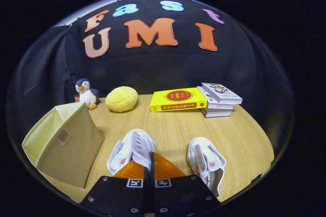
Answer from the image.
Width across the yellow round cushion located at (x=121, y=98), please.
It's about 17.1 centimeters across.

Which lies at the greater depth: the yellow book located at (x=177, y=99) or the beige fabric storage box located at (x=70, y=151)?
Probably the yellow book.

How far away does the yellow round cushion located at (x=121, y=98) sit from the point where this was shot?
It's about 45.4 centimeters away.

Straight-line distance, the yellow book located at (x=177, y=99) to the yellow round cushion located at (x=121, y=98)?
Just about 26.8 centimeters.

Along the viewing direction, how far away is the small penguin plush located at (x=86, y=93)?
Roughly 52.0 centimeters from the viewpoint.

